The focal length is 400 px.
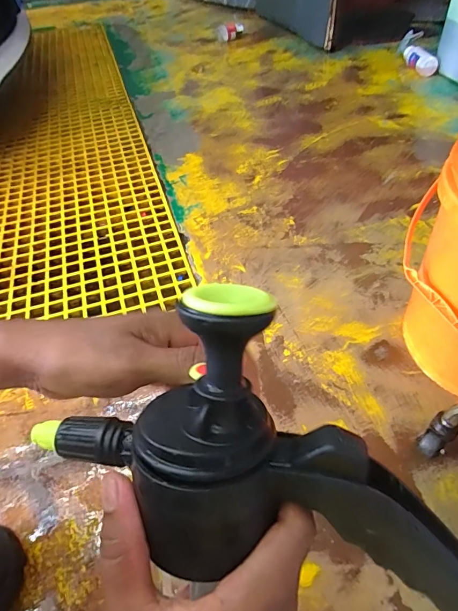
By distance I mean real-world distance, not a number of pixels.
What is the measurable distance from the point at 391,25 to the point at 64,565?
225.7 centimetres

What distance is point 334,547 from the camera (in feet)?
1.588

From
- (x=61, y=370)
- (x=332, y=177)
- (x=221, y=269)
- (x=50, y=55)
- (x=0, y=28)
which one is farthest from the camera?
(x=50, y=55)

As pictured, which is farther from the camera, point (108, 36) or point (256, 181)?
point (108, 36)

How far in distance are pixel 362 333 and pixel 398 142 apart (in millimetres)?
716

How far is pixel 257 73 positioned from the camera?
5.267ft

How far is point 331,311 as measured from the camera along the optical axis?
741mm

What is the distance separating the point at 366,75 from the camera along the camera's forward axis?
1.495m

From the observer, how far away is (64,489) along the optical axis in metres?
0.558

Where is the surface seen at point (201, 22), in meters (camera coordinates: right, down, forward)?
(-0.151, -1.580, 2.207)

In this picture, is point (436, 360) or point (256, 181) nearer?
point (436, 360)

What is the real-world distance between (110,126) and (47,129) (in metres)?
0.245

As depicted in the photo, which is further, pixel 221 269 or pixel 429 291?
pixel 221 269

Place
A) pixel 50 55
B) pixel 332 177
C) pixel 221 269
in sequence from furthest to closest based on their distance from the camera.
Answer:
pixel 50 55 > pixel 332 177 > pixel 221 269

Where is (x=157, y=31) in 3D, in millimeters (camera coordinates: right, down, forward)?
(-382, -1467, 2121)

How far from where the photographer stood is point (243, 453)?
16.2cm

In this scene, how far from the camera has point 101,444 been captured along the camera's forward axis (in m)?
0.194

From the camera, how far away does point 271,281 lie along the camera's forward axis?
31.58 inches

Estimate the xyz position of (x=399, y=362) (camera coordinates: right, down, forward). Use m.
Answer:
(0.282, 0.095, 0.654)

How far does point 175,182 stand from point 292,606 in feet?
3.505

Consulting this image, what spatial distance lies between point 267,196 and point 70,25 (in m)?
2.081

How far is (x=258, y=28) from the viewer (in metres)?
2.006

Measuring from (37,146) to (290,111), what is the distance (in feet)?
2.816
